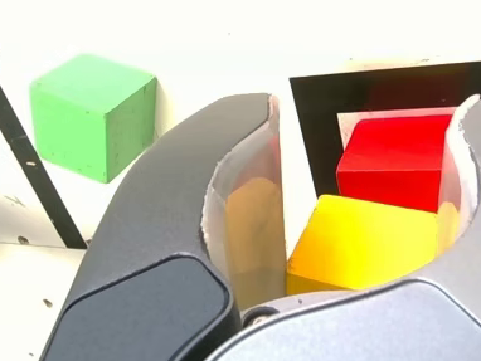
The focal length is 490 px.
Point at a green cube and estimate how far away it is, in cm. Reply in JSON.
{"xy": [95, 102], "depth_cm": 20.7}
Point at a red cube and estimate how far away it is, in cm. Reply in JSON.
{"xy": [390, 165], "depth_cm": 17.3}
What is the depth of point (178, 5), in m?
0.21
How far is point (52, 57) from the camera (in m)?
0.25
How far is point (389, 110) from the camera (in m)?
0.20
